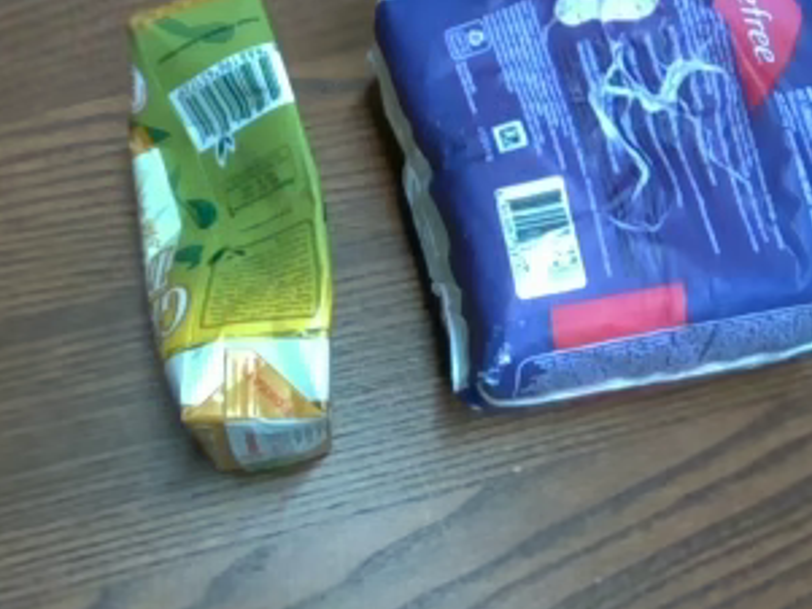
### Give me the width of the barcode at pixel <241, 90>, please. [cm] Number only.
1.9

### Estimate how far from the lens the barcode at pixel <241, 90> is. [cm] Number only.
24.3

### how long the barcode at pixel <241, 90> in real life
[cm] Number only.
3.3

